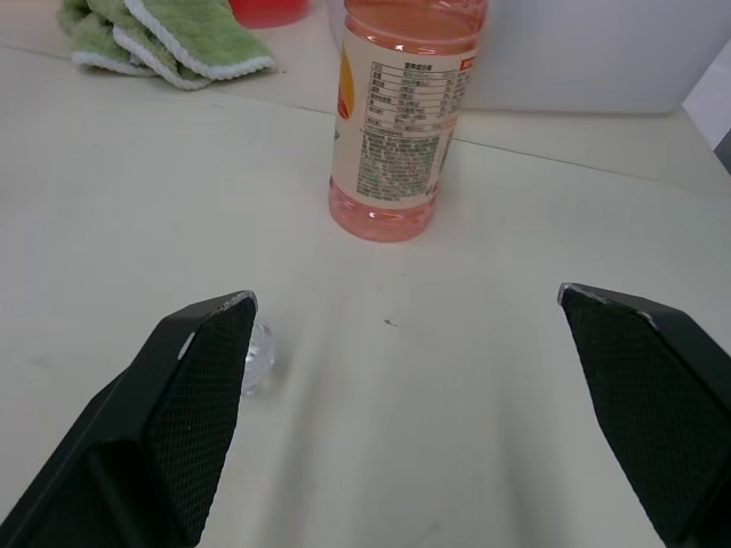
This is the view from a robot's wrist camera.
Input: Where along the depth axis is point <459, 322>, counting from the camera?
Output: about 0.216 m
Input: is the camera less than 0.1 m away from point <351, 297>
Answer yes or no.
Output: no
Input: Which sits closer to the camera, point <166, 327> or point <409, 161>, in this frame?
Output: point <166, 327>
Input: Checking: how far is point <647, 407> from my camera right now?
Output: about 0.072 m
